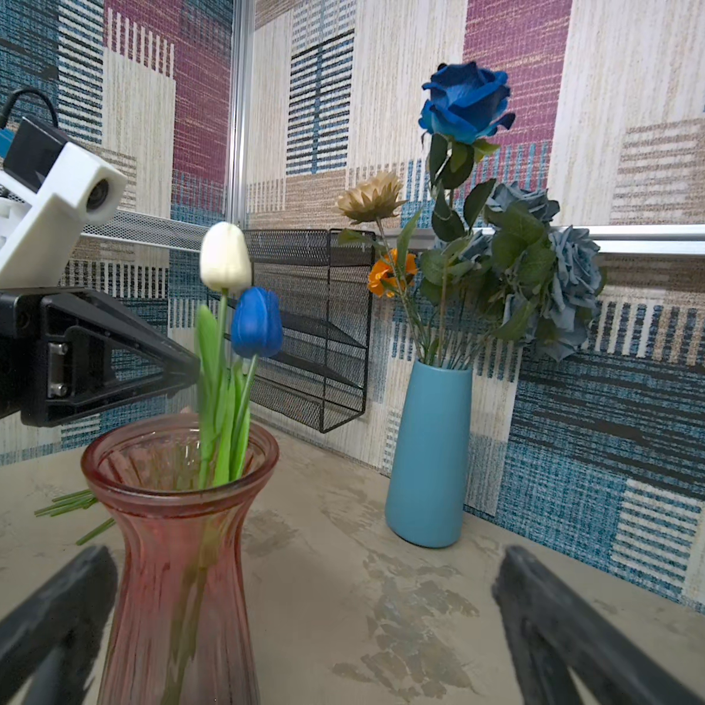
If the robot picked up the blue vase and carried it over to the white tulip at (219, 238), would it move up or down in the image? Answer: up
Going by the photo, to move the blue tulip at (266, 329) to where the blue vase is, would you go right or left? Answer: right
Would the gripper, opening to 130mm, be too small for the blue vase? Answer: No
